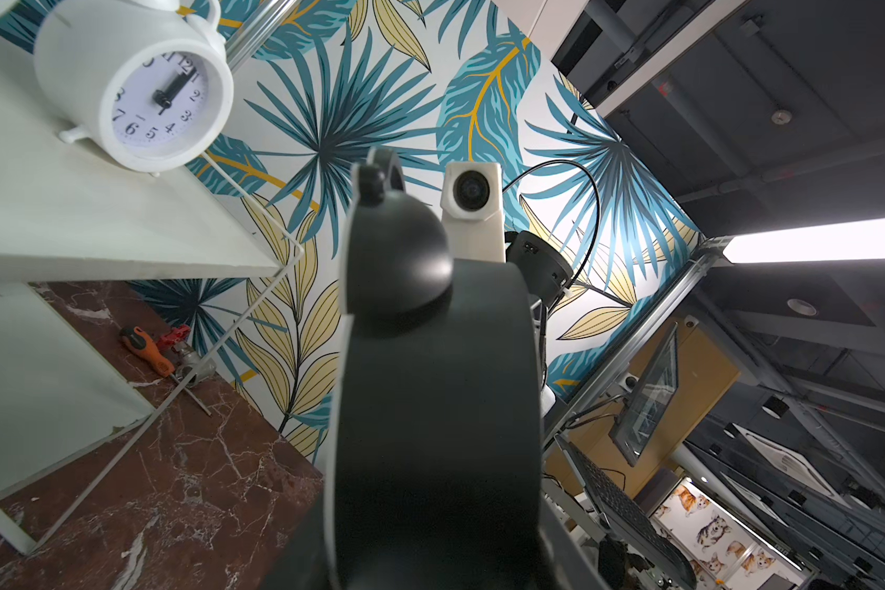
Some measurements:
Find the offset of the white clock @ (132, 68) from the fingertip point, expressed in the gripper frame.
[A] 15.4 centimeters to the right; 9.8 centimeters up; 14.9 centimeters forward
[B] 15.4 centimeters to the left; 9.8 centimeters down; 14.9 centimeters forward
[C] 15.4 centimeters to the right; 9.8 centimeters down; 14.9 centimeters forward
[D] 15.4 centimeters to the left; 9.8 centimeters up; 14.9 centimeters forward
D
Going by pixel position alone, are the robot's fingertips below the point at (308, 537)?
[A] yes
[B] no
B
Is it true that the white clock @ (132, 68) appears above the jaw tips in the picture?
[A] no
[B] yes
B
